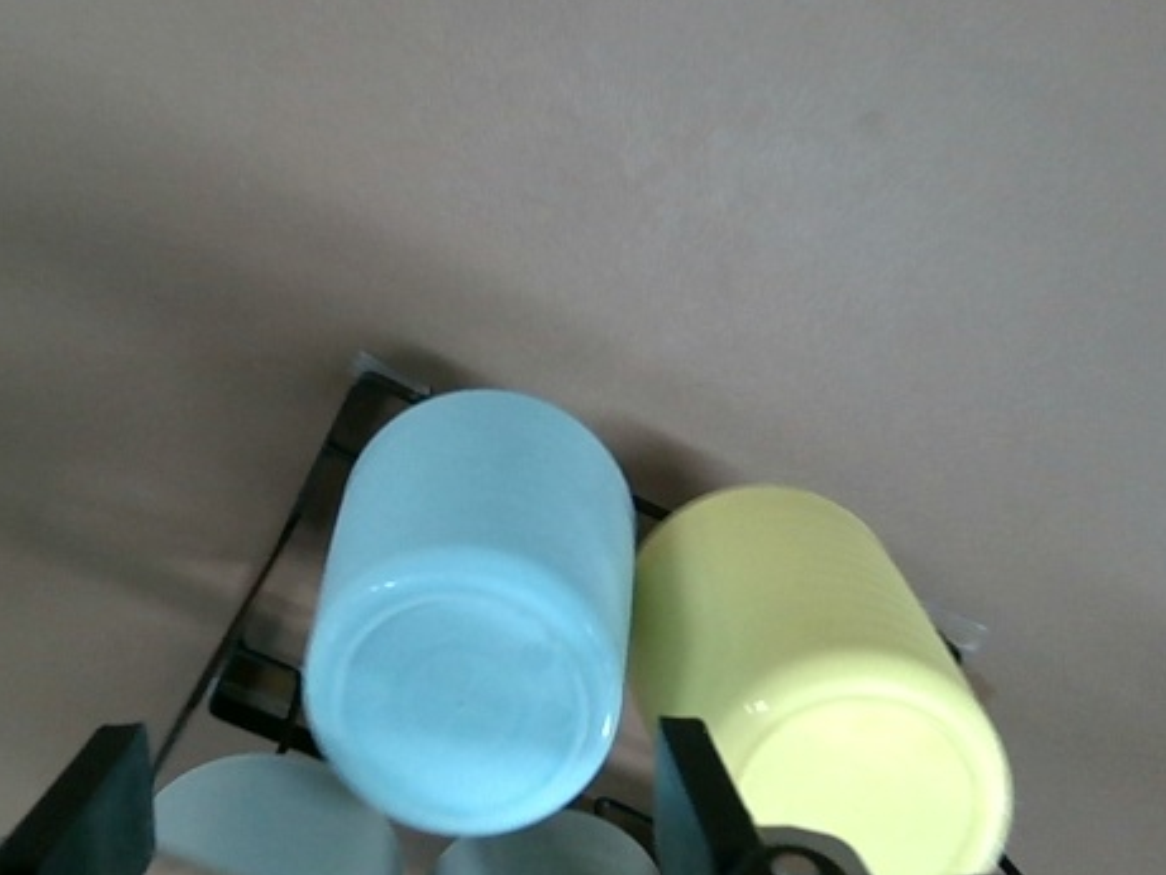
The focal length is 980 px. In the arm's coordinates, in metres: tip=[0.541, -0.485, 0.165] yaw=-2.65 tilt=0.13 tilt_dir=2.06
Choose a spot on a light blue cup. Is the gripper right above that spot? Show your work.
Light blue cup: pixel (464, 671)
Spot straight below the gripper: (416, 659)
Offset right in the picture ≈ 0.010 m
Offset up in the picture ≈ -0.003 m
Picture right, in the arm's axes = (cos(yaw), sin(yaw)) = (cos(-2.65), sin(-2.65)) = (-0.882, -0.472)
Picture up, in the arm's axes = (-sin(yaw), cos(yaw)) = (0.472, -0.882)
Move = offset right × picture right + offset up × picture up = 0.010 × (-0.882, -0.472) + (-0.003) × (0.472, -0.882) = (-0.010, -0.002) m
Goal = tip + move = (0.541, -0.485) + (-0.010, -0.002) = (0.531, -0.487) m
Length of the move = √((-0.010)² + (-0.002)²) = 0.010 m
Lined up (within 0.02 m)? 0.010 < 0.02, so yes
